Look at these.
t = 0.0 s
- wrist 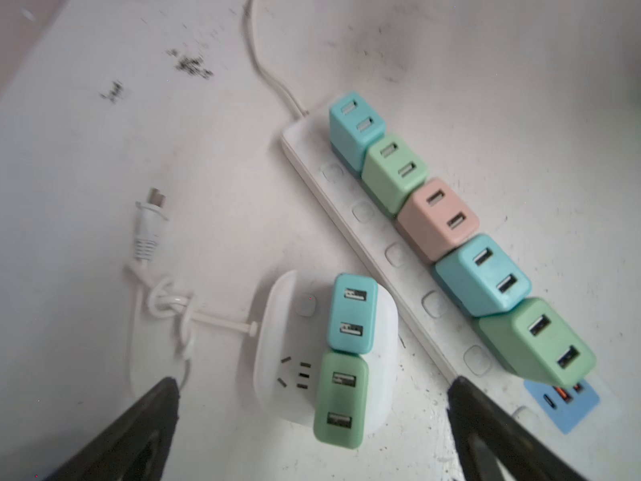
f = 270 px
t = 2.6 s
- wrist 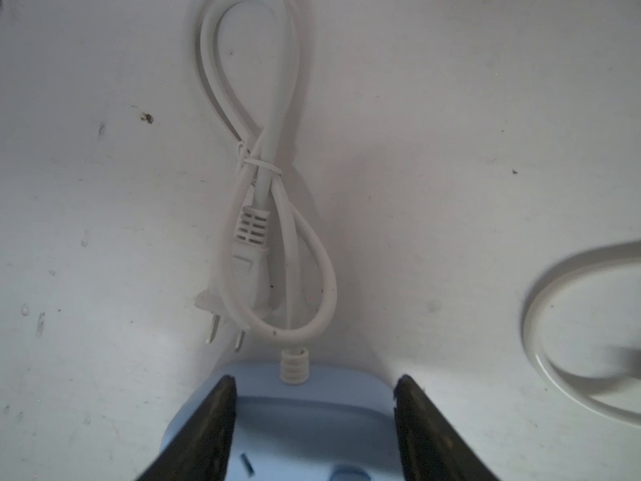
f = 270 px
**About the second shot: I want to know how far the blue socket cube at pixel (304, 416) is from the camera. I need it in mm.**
Approximately 92 mm.

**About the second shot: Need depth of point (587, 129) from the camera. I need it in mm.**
I'd say 117 mm.

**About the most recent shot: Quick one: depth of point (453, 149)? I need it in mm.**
Estimated at 119 mm.

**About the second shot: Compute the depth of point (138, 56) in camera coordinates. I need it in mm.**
The depth is 126 mm.

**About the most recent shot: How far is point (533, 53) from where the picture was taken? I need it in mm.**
Looks like 117 mm.

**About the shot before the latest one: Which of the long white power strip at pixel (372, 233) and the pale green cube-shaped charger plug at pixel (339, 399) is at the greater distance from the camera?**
Farther: the long white power strip

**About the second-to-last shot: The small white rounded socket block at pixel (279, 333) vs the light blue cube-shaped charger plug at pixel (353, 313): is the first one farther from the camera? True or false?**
true

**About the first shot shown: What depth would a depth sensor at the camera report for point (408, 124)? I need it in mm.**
The depth is 276 mm.

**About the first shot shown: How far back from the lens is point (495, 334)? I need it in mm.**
Its depth is about 169 mm.

